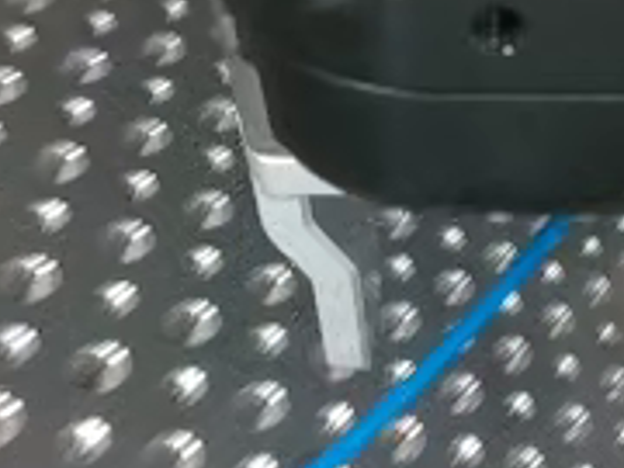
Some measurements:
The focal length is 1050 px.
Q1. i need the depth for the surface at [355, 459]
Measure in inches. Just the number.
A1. 7.6

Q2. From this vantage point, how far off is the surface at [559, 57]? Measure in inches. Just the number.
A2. 3.1

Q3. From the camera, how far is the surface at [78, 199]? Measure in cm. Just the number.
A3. 20.5

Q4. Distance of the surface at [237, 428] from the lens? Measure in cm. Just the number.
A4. 18.7

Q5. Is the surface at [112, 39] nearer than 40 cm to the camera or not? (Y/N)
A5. Y

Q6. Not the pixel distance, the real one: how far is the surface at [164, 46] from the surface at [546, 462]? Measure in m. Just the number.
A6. 0.124

